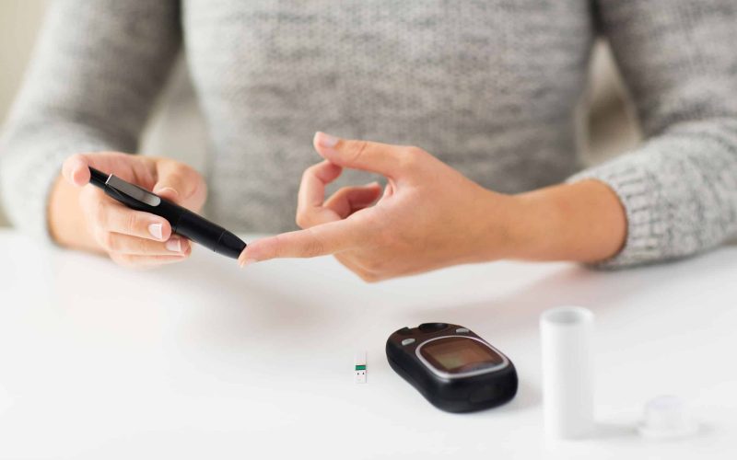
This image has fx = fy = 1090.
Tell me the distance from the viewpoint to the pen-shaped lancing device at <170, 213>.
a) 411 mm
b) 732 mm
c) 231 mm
b) 732 mm
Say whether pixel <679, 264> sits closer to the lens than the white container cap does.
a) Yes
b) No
b) No
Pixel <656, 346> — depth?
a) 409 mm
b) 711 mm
b) 711 mm
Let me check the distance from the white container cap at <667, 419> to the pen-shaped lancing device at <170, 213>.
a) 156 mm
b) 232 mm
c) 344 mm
c) 344 mm
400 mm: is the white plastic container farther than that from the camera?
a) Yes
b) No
a) Yes
